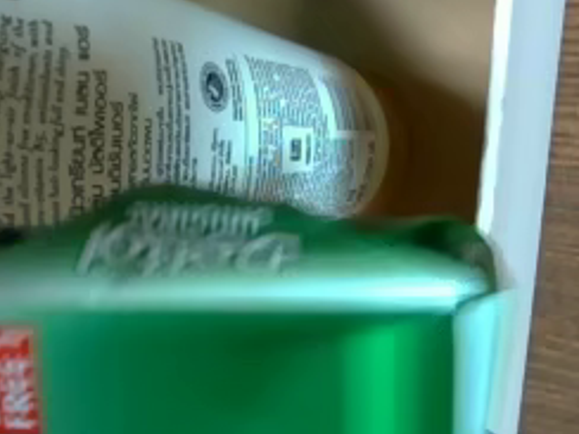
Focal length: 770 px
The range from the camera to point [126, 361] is 3 inches.
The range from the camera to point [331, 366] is 3 inches.
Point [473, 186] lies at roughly 9 inches from the camera.
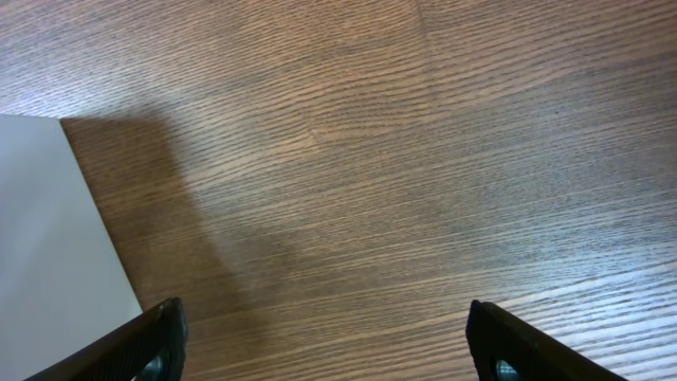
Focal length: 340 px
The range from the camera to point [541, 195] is 8 inches.
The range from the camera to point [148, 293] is 9 inches.
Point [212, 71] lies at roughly 8 inches from the camera.
